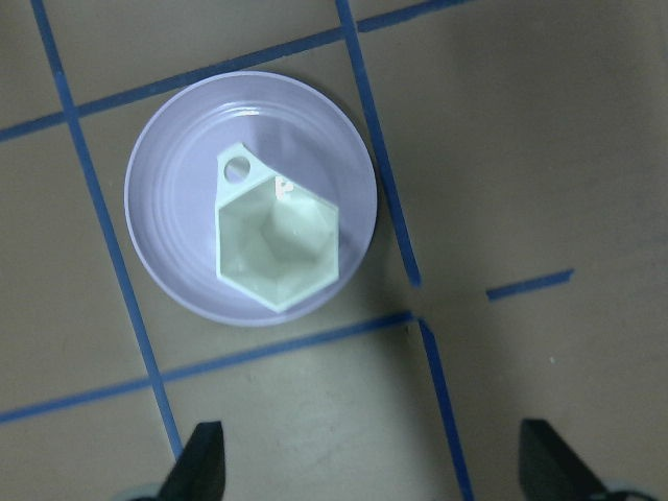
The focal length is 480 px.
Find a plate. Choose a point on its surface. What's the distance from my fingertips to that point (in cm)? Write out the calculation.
Where the fingertips would meet: pixel (374, 425), depth: about 16.0 cm
Plate: pixel (171, 210), depth: about 42.6 cm
Ahead = object depth - fingertip depth = 42.6 - 16.0 = 26.6 cm
Right of the fingertips: about -15.9 cm
Down from the fingertips: about -9.3 cm
Total distance = sqrt(ahead^2 + right^2 + down^2) = sqrt(26.6^2 + (-15.9)^2 + (-9.3)^2) = 32.4 cm
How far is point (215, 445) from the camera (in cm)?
13.4
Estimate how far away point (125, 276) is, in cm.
44.1
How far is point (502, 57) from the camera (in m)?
0.413
